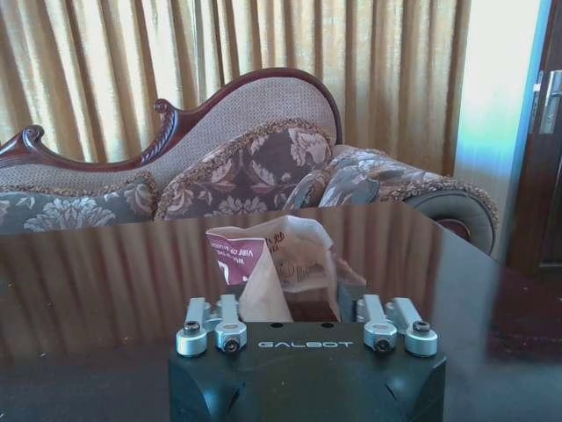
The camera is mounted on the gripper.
The spot at (33, 377) to the spot at (173, 135), how far? [meters] Round it.
approx 1.5 m

Of the spot at (347, 90) and the spot at (252, 183), which has the smaller depth?
The spot at (252, 183) is closer.

dist the spot at (54, 74) to the spot at (252, 183)? [meters] Round it.
It comes to 1.4 m.

the camera and the spot at (33, 377) less than 0.4 m apart? Answer yes or no.
yes

Please tell me the depth of the spot at (54, 74) as seen from the camera. [meters] Round it.
Maybe 1.9 m.

Nearer to camera: the spot at (349, 35), or the spot at (173, 135)?
Closer: the spot at (173, 135)

